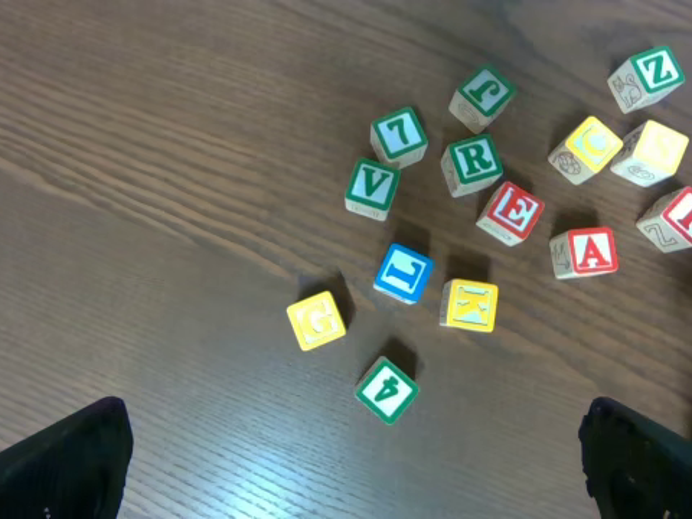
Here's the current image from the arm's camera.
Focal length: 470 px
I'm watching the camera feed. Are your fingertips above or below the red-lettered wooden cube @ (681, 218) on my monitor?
below
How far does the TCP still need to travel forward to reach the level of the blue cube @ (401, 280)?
about 0.192 m
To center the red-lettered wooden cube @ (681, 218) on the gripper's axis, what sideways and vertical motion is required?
right by 0.215 m, down by 0.037 m
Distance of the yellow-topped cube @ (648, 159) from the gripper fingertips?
about 0.308 m
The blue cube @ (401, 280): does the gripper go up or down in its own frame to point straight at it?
down
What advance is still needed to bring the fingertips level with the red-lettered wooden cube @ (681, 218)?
about 0.214 m
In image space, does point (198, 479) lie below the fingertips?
yes
